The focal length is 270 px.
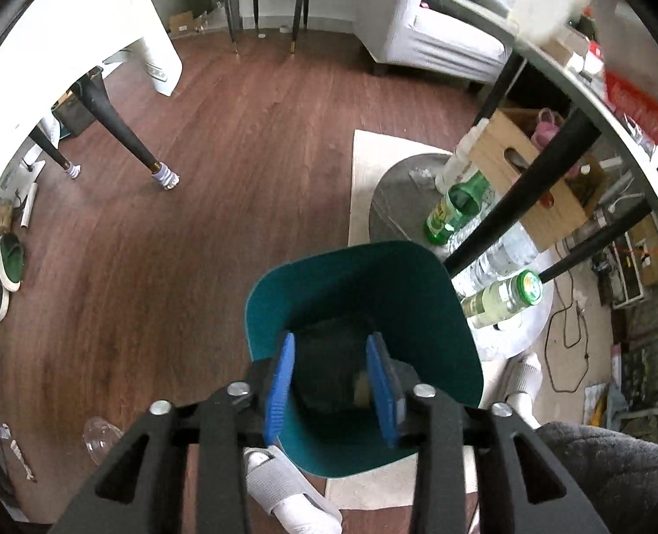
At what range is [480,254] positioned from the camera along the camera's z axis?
0.277m

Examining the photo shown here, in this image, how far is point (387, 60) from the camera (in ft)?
2.641

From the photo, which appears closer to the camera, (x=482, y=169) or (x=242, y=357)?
(x=482, y=169)

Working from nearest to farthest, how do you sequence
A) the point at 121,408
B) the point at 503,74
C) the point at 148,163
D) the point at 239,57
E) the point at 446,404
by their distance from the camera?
the point at 446,404, the point at 503,74, the point at 121,408, the point at 148,163, the point at 239,57

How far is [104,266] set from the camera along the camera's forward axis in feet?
1.673

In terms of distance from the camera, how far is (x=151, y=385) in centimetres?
43.2

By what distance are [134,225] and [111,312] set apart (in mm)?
234

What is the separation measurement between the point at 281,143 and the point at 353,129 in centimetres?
22.9

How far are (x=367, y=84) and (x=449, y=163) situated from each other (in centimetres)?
67.1

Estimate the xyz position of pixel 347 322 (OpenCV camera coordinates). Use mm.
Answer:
(33, 103, 487)

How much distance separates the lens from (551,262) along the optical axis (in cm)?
48.9

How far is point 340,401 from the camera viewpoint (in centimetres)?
43.3

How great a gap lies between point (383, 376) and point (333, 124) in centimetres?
82.3

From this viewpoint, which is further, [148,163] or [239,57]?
[239,57]

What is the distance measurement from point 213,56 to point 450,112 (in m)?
1.168

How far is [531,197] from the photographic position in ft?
0.588

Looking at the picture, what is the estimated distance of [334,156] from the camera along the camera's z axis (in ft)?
2.291

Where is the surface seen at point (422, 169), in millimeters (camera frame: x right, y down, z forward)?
(205, -214, 536)

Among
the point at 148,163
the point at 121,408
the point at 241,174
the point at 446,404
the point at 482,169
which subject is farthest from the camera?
the point at 241,174

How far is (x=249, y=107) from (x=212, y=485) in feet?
3.156

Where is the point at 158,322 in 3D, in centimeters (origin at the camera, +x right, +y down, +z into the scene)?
(-36.9, 11.9, 48.4)

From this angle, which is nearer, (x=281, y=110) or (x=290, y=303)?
(x=290, y=303)

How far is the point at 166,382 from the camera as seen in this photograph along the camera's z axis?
0.440 metres
